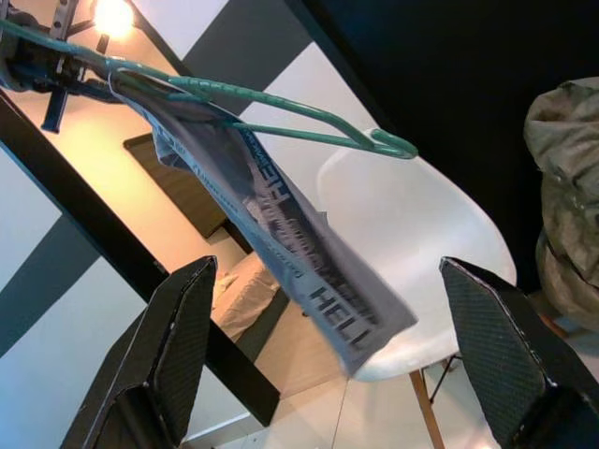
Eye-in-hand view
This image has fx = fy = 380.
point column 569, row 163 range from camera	0.784 m
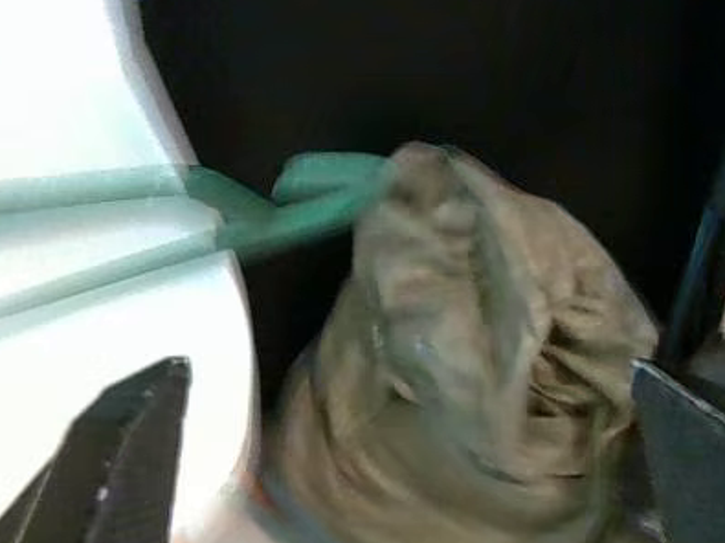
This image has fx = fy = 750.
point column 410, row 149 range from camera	1.018 m
